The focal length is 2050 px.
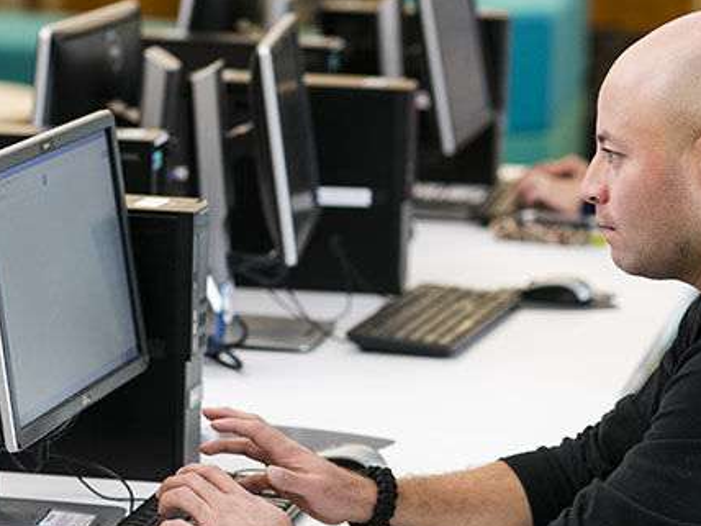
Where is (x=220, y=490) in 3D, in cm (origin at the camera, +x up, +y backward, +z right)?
(-23, -207, -13)

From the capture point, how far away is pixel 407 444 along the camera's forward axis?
2567 mm

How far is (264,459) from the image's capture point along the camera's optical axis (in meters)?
2.25

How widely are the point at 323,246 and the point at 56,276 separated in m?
1.33

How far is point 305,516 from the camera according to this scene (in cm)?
229

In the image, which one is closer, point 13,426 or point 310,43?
point 13,426

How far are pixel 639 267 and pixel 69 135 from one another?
64cm

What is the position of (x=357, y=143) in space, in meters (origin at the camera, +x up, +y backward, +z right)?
(0.20, -3.41, 0.01)

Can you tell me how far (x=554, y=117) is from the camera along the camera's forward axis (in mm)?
6629

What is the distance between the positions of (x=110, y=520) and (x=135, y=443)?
0.18m

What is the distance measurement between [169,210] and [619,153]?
0.62 metres

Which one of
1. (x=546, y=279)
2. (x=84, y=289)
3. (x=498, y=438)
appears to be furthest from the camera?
(x=546, y=279)

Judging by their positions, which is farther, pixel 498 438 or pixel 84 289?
pixel 498 438

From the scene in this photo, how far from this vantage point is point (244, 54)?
3.67 metres

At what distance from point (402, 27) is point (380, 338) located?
123cm

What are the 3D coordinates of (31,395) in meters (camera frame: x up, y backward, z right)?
(-0.13, -2.08, -0.32)

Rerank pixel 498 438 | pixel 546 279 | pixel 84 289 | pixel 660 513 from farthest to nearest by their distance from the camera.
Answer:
1. pixel 546 279
2. pixel 498 438
3. pixel 84 289
4. pixel 660 513

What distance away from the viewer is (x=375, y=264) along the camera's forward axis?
3.43 metres

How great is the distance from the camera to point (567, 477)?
2.23 meters

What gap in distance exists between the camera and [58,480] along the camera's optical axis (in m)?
2.39

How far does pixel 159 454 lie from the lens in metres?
2.39

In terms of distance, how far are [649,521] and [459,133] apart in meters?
2.38

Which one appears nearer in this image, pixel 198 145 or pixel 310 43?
pixel 198 145
